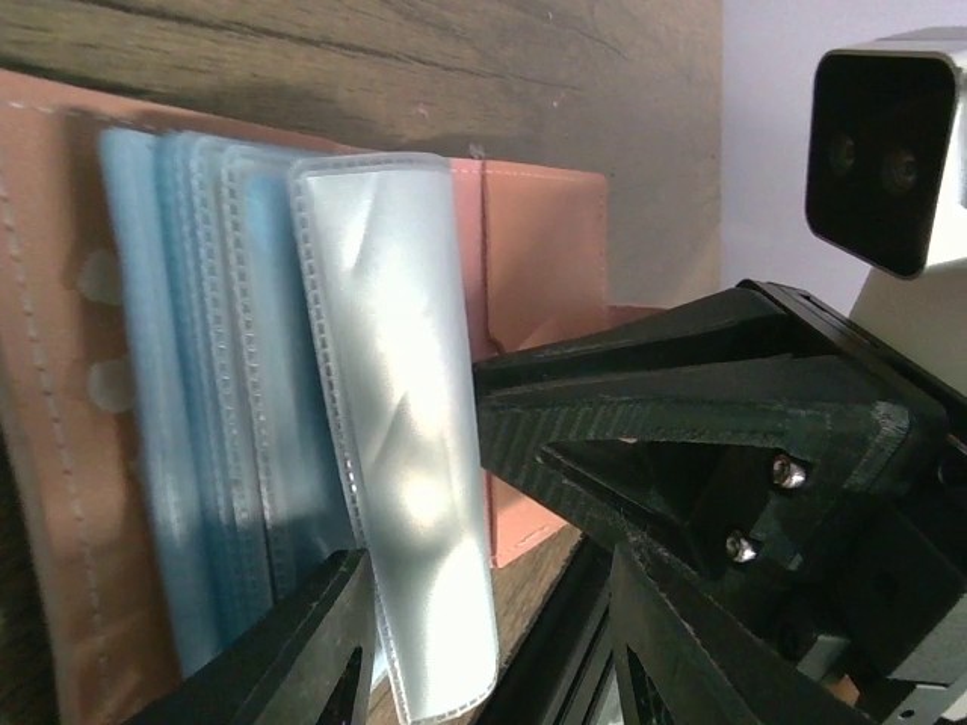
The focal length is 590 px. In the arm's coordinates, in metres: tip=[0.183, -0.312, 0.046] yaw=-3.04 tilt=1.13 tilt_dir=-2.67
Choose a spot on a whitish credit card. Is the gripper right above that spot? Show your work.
Whitish credit card: pixel (396, 423)
Where the gripper would land: (437, 570)
Gap right in the picture ≈ -0.008 m
Gap up in the picture ≈ 0.027 m
Picture right, in the arm's axes = (cos(yaw), sin(yaw)) = (cos(-3.04), sin(-3.04)) = (-0.995, -0.101)
Picture up, in the arm's axes = (-sin(yaw), cos(yaw)) = (0.101, -0.995)
Move = gap right × picture right + gap up × picture up = -0.008 × (-0.995, -0.101) + 0.027 × (0.101, -0.995) = (0.011, -0.026) m
Target = tip + move = (0.183, -0.312) + (0.011, -0.026) = (0.194, -0.338) m
Distance to move = √(0.011² + (-0.026)²) = 0.028 m
Lined up (within 0.02 m)? 0.028 ≥ 0.02, so no
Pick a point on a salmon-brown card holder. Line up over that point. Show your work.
Salmon-brown card holder: pixel (544, 240)
Where the gripper would land: (437, 570)
Gap right in the picture ≈ 0.075 m
Gap up in the picture ≈ 0.063 m
Picture right, in the arm's axes = (cos(yaw), sin(yaw)) = (cos(-3.04), sin(-3.04)) = (-0.995, -0.101)
Picture up, in the arm's axes = (-sin(yaw), cos(yaw)) = (0.101, -0.995)
Move = gap right × picture right + gap up × picture up = 0.075 × (-0.995, -0.101) + 0.063 × (0.101, -0.995) = (-0.068, -0.070) m
Target = tip + move = (0.183, -0.312) + (-0.068, -0.070) = (0.115, -0.382) m
Distance to move = √((-0.068)² + (-0.070)²) = 0.098 m
Already lined up (within 0.02 m)? 0.098 ≥ 0.02, so no
